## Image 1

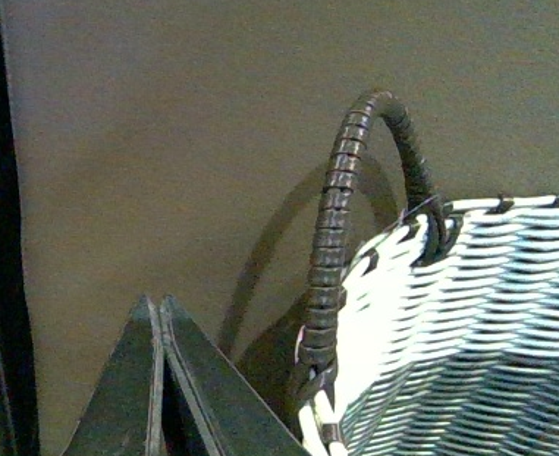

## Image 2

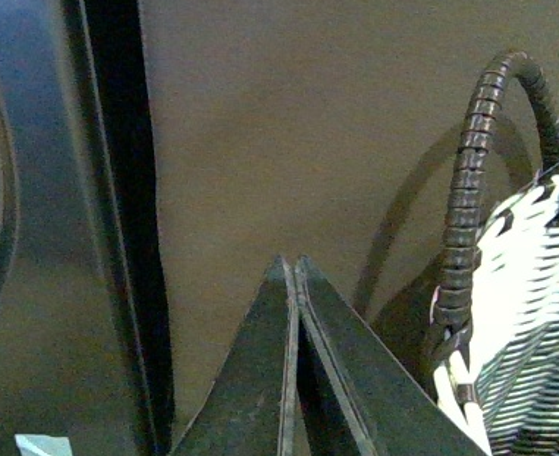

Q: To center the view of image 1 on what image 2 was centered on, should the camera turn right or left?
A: Left
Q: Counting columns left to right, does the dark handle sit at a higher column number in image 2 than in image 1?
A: Yes
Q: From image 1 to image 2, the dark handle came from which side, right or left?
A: Left
